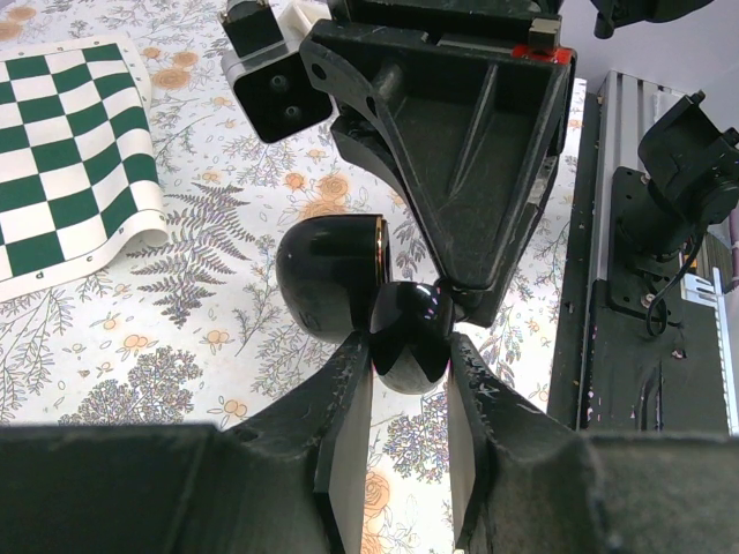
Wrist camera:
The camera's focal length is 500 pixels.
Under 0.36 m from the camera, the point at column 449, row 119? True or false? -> true
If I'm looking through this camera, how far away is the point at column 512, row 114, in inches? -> The camera is 6.6 in from the point at column 512, row 114.
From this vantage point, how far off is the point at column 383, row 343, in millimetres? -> Depth: 123 mm.
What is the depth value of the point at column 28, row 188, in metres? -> I'd say 0.474 m.
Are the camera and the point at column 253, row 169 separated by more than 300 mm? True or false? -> true
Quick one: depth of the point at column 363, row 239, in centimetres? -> That's 12.4 cm.
